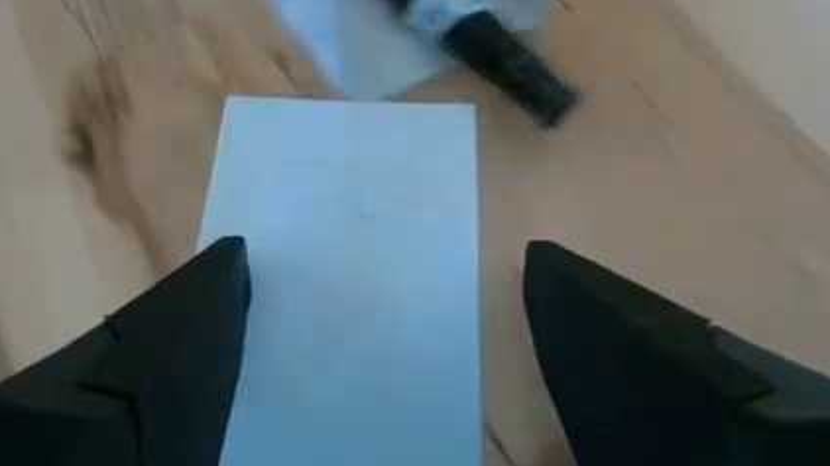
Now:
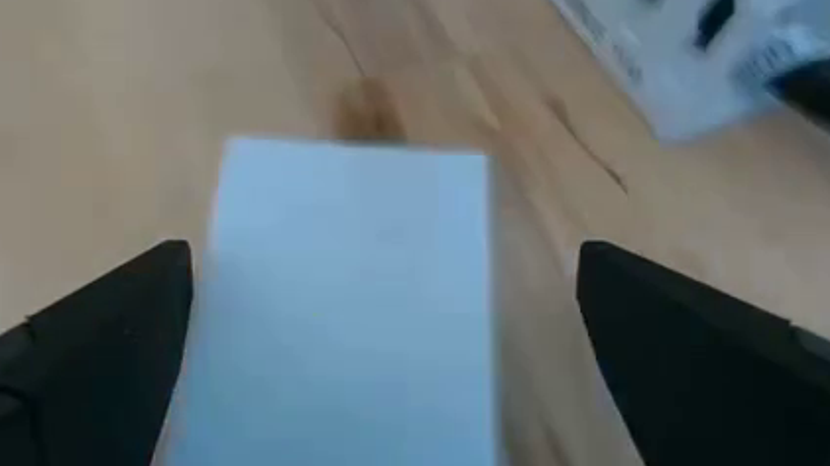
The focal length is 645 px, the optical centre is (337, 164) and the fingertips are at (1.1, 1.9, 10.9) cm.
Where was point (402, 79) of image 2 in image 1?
[132, 52]
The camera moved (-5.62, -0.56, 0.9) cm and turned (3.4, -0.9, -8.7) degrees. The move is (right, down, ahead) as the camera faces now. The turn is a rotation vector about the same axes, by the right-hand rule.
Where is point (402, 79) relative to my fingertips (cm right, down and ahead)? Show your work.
Match in image 1: (132, 52)
Lens distortion: small
With the camera's turn undone = (132, 52) rotated by (-3.4, 0.9, 8.7) degrees = (161, 63)
Parallax in x = 161 - 402 = -241 px
Pixels from centre = 161 - 337 = -176 px
Depth = (focal length · move right - pixels from centre · move ahead) / parallax = (645 · (-5.62) - (-176) · 0.9) / (-241) = (-3624.9 - (-158.4)) / (-241) = -3466.5 / (-241) = 14.4 cm
Right of the camera = (x - centre x) · depth / focal length = (402 - 337) · 14.4 / 645 = 1.5 cm
Down from the camera = (y - centre y) · depth / focal length = (79 - 164) · 14.4 / 645 = -1.9 cm
From the fingertips = (right, down, depth) - fingertips = (1.5, -1.9, 14.4) - (1.1, 1.9, 10.9) = (0.4, -3.8, 3.5) cm
Between the fingers? no
